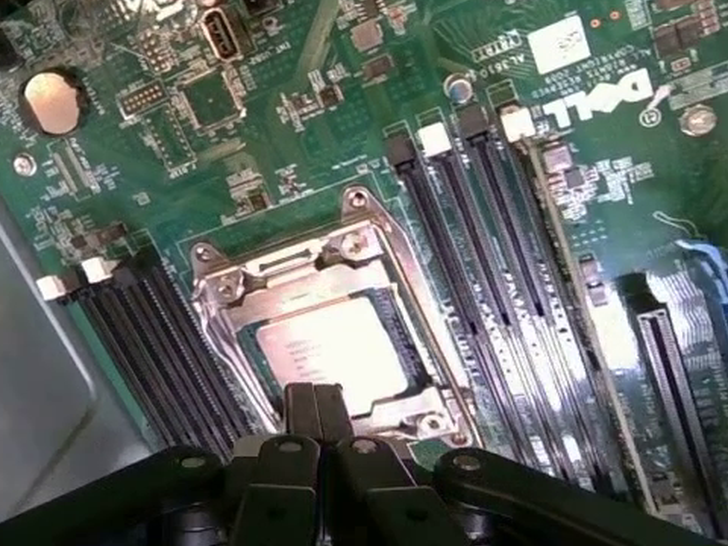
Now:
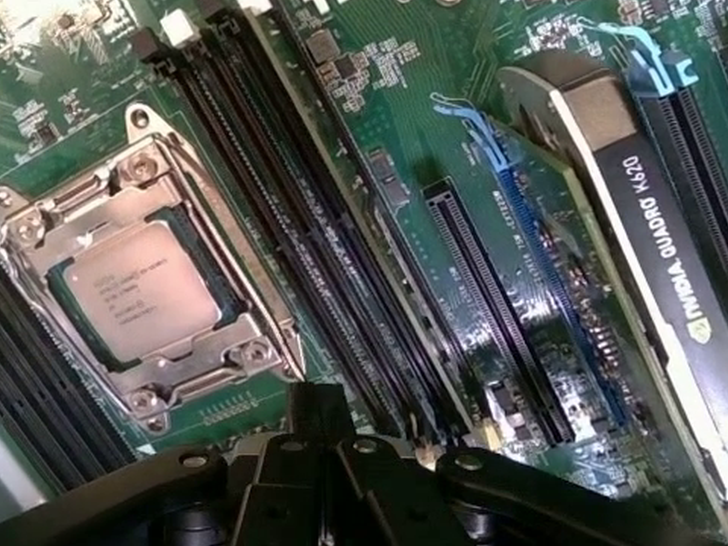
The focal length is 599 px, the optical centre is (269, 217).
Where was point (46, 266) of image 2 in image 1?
[240, 323]
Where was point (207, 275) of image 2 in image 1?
[398, 349]
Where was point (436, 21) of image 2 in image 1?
[676, 148]
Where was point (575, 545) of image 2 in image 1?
on the gripper
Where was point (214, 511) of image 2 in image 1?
on the gripper
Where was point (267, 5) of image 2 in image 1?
[531, 130]
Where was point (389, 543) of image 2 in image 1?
on the gripper
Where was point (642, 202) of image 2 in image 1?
out of view
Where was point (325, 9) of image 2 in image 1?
[565, 124]
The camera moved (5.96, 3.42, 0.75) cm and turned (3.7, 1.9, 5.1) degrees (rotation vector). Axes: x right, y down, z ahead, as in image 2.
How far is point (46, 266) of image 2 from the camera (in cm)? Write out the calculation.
Same point in image 1: (240, 323)
Lens distortion: small
With the camera's turn undone = (240, 323) rotated by (-3.7, -1.9, -5.1) degrees = (231, 367)
Shift in x = 231 − 46 = 185 px
Pixels from centre = 231 − 269 = -38 px
Depth = (focal length × move right − pixels from centre × move ahead) / shift = (599 × 5.96 − (-38) × 0.75) / 185 = (3570.04 − (-28.5)) / 185 = 3598.54 / 185 = 19.5 cm
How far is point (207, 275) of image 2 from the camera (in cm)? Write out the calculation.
Same point in image 1: (398, 349)
Lens distortion: small
With the camera's turn undone = (398, 349) rotated by (-3.7, -1.9, -5.1) degrees = (392, 378)
Shift in x = 392 − 207 = 185 px
Pixels from centre = 392 − 269 = 123 px
Depth = (focal length × move right − pixels from centre × move ahead) / shift = (599 × 5.96 − 123 × 0.75) / 185 = (3570.04 − 92.25) / 185 = 3477.79 / 185 = 18.8 cm
